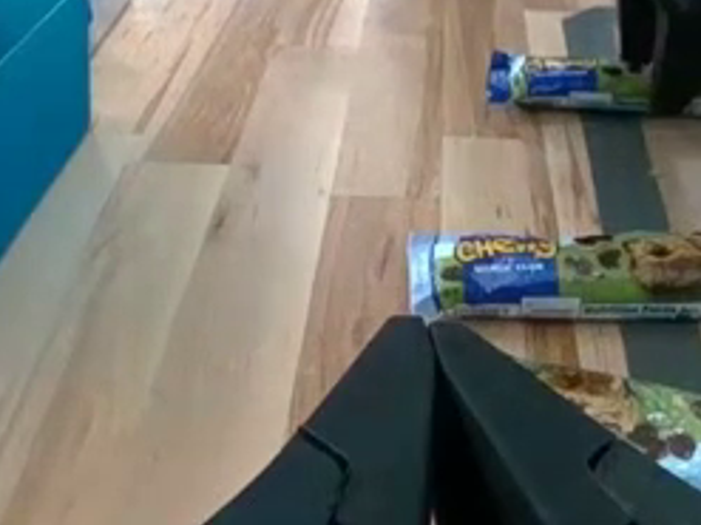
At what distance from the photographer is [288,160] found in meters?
0.398

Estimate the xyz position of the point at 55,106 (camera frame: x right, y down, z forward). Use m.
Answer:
(-0.120, -0.064, 0.371)

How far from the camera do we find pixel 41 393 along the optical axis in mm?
290

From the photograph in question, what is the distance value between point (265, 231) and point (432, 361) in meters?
0.272

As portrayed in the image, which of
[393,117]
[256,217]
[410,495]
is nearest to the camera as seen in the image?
[410,495]

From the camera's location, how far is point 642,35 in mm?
392

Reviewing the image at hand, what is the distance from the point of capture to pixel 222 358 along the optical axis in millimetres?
303

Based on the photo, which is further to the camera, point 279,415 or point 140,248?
point 140,248

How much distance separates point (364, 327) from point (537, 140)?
14.6 centimetres

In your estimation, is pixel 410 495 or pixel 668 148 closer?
pixel 410 495

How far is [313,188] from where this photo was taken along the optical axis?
1.245 ft

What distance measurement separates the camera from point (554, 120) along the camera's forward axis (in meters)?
0.423

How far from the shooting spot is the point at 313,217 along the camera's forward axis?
36.5 centimetres

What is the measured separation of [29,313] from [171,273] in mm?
51

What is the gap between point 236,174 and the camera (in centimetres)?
39.0

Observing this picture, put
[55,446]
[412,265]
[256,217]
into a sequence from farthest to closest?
[256,217], [412,265], [55,446]

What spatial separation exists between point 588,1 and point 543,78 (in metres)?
0.141

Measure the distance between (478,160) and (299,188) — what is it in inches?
3.12

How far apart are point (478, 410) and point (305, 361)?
224 millimetres

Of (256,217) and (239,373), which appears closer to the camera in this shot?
(239,373)

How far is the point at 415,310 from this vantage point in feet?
1.027

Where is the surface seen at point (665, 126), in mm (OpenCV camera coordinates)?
(144, -63, 416)

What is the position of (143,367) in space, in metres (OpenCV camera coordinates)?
(-0.067, 0.034, 0.299)
